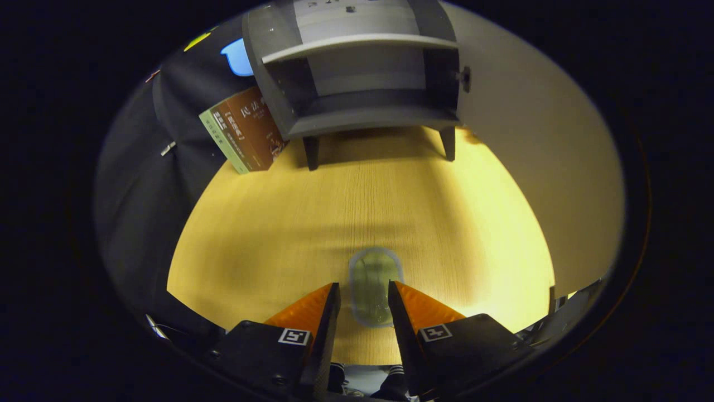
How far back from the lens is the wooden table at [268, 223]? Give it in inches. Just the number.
13.8
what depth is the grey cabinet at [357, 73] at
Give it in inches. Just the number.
16.9
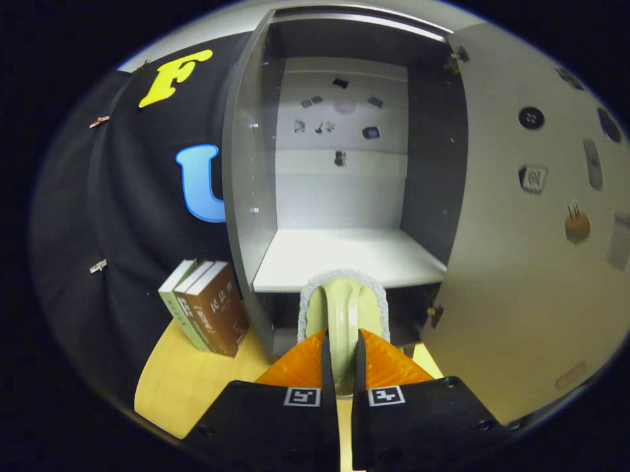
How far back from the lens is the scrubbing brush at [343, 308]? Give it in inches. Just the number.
5.5
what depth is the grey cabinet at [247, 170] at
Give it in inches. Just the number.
11.9
